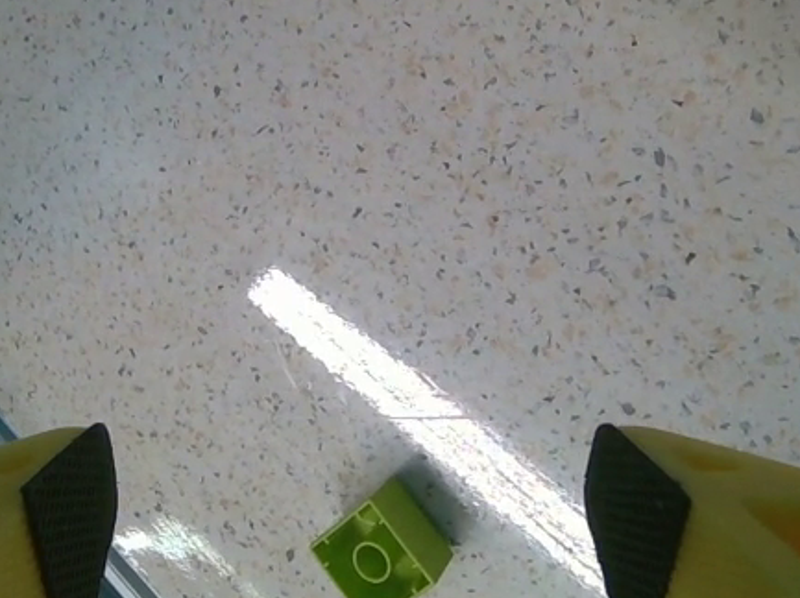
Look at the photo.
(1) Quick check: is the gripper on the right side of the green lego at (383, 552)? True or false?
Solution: False
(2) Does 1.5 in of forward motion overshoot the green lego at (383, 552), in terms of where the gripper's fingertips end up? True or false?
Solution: False
